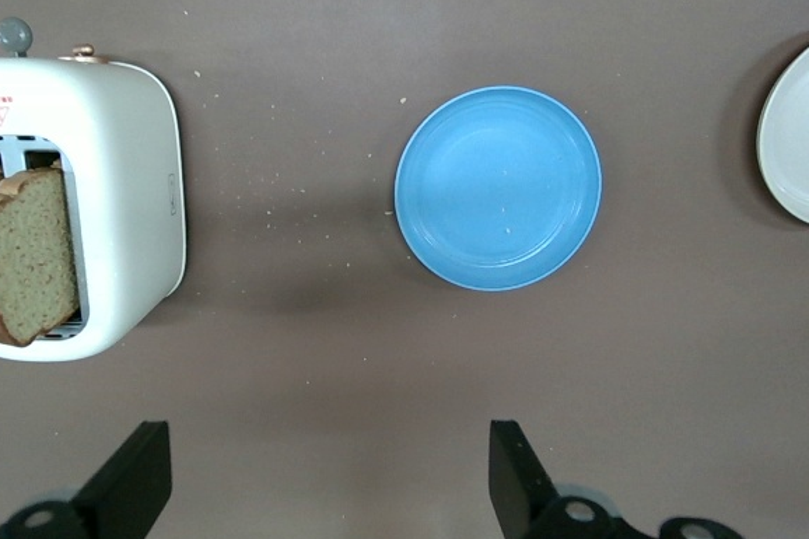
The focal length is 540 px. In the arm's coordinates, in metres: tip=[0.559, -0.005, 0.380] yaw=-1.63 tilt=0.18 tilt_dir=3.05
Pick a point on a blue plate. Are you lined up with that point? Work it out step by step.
Blue plate: at (498, 172)
Spot straight below the gripper: (356, 186)
Error right in the picture ≈ 0.140 m
Error up in the picture ≈ 0.011 m
Picture right, in the arm's axes = (cos(yaw), sin(yaw)) = (cos(-1.63), sin(-1.63)) = (-0.059, -0.998)
Picture up, in the arm's axes = (-sin(yaw), cos(yaw)) = (0.998, -0.059)
Move = error right × picture right + error up × picture up = 0.140 × (-0.059, -0.998) + 0.011 × (0.998, -0.059) = (0.003, -0.140) m
Target = tip + move = (0.559, -0.005) + (0.003, -0.140) = (0.562, -0.145) m
Length of the move = √(0.003² + (-0.140)²) = 0.140 m
Lined up (within 0.02 m)? 0.140 ≥ 0.02, so no
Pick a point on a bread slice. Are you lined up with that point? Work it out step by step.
Bread slice: at (14, 252)
Spot straight below the gripper: (356, 186)
Error right in the picture ≈ -0.211 m
Error up in the picture ≈ 0.003 m
Picture right, in the arm's axes = (cos(yaw), sin(yaw)) = (cos(-1.63), sin(-1.63)) = (-0.059, -0.998)
Picture up, in the arm's axes = (-sin(yaw), cos(yaw)) = (0.998, -0.059)
Move = error right × picture right + error up × picture up = -0.211 × (-0.059, -0.998) + 0.003 × (0.998, -0.059) = (0.015, 0.210) m
Target = tip + move = (0.559, -0.005) + (0.015, 0.210) = (0.574, 0.205) m
Length of the move = √(0.015² + 0.210²) = 0.211 m
Lined up (within 0.02 m)? 0.211 ≥ 0.02, so no
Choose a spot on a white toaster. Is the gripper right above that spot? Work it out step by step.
White toaster: at (95, 115)
Spot straight below the gripper: (356, 186)
Error right in the picture ≈ -0.176 m
Error up in the picture ≈ 0.082 m
Picture right, in the arm's axes = (cos(yaw), sin(yaw)) = (cos(-1.63), sin(-1.63)) = (-0.059, -0.998)
Picture up, in the arm's axes = (-sin(yaw), cos(yaw)) = (0.998, -0.059)
Move = error right × picture right + error up × picture up = -0.176 × (-0.059, -0.998) + 0.082 × (0.998, -0.059) = (0.092, 0.171) m
Target = tip + move = (0.559, -0.005) + (0.092, 0.171) = (0.651, 0.166) m
Length of the move = √(0.092² + 0.171²) = 0.194 m
Lined up (within 0.02 m)? 0.194 ≥ 0.02, so no
